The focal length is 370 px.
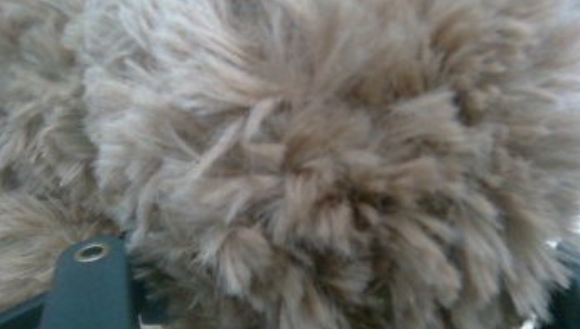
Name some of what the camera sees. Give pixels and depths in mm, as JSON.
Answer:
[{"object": "brown plush toy", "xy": [334, 151], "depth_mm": 68}]

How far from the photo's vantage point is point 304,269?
0.069m

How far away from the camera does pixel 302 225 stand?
67 millimetres

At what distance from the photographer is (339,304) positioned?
69mm

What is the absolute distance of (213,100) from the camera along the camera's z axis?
7.1 cm

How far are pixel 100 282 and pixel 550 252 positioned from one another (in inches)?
3.24

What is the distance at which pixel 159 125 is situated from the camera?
0.075 metres

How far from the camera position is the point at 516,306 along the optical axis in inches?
2.59

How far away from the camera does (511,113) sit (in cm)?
6.4

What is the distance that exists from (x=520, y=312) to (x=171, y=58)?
0.271 ft

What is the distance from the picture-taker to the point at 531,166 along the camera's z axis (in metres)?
0.065

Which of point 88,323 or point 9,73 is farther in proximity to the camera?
point 9,73

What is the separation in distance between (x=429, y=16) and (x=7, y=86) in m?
0.136

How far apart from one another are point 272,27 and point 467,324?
6.5 cm

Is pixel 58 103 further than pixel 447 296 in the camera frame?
Yes

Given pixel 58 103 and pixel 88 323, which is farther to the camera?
pixel 58 103

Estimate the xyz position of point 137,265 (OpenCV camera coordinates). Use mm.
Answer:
(-32, 21, 77)

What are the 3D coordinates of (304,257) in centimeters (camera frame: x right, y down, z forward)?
(0.3, 1.7, 6.7)
